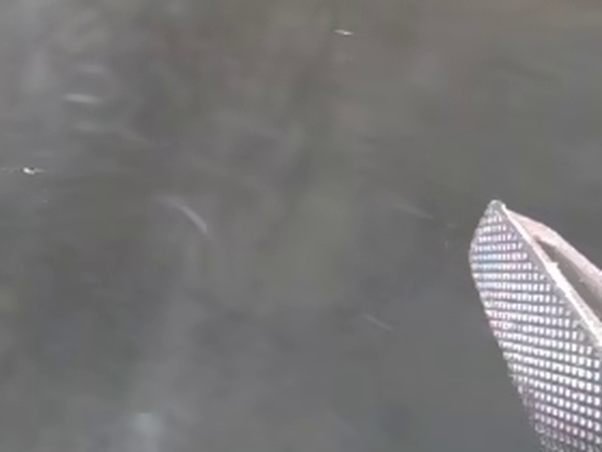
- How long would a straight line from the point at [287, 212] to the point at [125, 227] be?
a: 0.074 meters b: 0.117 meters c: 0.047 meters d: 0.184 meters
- a
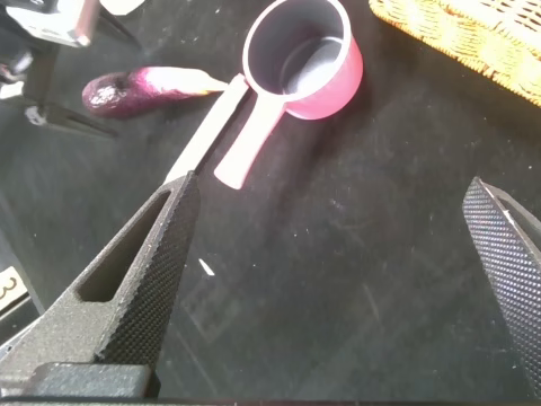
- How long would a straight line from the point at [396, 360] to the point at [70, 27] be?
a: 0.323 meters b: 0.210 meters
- a
